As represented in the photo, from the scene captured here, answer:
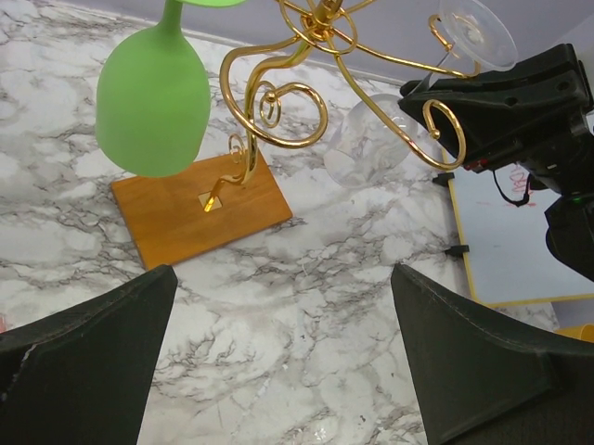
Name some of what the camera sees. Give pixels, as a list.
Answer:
- clear glass (371, 144)

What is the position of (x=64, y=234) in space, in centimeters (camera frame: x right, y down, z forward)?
(-27.1, 0.8, 41.4)

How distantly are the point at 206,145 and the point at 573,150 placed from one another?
439mm

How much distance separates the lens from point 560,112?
263 mm

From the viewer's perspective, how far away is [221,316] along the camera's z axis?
1.501 ft

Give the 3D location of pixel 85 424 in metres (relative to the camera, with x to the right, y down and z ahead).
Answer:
(-0.052, 0.048, 0.087)

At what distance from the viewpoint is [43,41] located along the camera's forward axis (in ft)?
1.589

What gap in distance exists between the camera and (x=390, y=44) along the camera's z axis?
28.11 inches

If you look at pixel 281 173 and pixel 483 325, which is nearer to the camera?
pixel 483 325

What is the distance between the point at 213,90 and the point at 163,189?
209 mm

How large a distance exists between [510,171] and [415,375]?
2.184 feet

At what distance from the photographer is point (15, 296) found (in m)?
0.374

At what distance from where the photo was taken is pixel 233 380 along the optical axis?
0.437 metres

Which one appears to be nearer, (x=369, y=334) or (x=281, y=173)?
(x=369, y=334)

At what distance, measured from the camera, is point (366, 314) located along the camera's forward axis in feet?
1.802

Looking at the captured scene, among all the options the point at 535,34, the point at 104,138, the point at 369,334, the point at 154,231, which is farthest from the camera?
the point at 535,34

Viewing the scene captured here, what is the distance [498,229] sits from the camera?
2.110 feet

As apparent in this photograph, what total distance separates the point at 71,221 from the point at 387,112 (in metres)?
0.371
